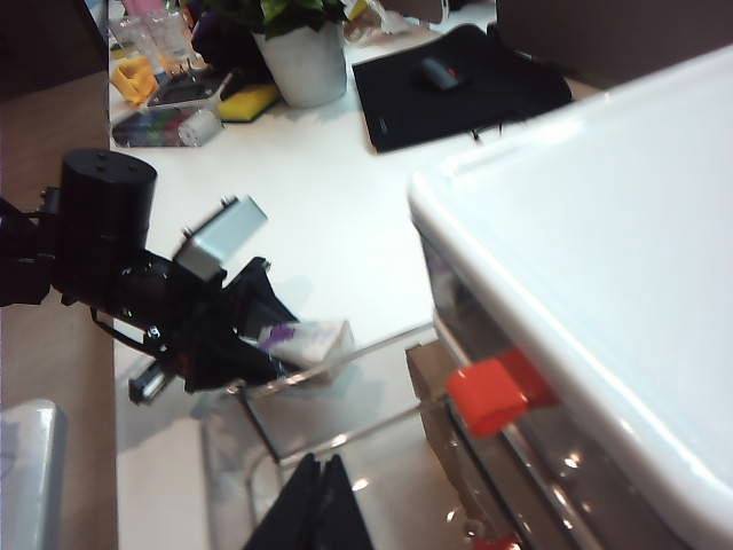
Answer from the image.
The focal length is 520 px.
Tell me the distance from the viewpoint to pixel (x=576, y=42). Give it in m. around 0.747 m
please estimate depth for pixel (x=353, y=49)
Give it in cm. around 114.5 cm
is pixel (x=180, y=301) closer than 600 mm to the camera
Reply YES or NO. YES
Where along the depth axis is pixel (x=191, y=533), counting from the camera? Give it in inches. around 14.1 in
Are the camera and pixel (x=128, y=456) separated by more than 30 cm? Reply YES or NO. YES
